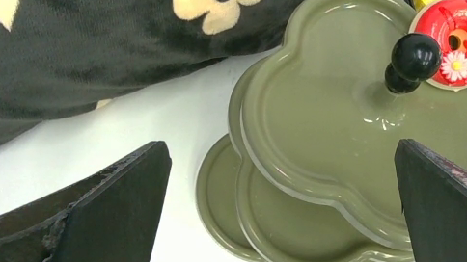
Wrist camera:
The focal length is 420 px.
Which would be closer to the fingertips, the red donut or the knob?
knob

